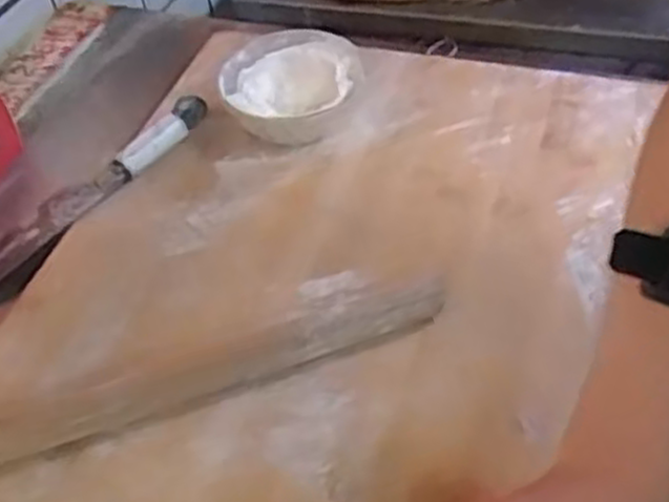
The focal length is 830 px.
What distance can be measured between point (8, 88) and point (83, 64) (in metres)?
0.084

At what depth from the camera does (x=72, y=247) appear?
61.6cm

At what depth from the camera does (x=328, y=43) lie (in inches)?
27.43

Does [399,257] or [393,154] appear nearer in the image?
[399,257]

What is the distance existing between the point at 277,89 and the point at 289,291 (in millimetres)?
194

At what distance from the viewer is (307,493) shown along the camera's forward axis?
0.483 metres

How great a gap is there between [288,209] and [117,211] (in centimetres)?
13.4

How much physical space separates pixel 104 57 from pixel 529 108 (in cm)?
40.8

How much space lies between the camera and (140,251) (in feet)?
2.012

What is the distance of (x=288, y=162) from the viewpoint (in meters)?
0.664

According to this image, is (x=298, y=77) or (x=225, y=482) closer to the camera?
(x=225, y=482)

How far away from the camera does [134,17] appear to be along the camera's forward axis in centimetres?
84.2

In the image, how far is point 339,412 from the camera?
0.517 metres

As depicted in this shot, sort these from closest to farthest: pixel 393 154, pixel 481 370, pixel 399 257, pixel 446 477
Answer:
1. pixel 446 477
2. pixel 481 370
3. pixel 399 257
4. pixel 393 154

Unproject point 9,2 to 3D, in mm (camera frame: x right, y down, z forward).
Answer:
(-304, -233, 753)

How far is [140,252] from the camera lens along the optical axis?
613 mm

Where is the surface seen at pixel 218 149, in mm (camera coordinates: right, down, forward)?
(-96, -84, 681)

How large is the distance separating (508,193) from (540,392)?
6.87 inches

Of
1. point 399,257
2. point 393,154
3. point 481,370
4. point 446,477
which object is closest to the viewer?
point 446,477

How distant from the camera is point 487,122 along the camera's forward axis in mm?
689

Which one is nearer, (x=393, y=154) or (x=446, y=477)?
(x=446, y=477)

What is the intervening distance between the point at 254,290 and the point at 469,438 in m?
0.176

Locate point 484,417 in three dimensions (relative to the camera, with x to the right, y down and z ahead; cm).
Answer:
(9.1, 10.1, 51.1)
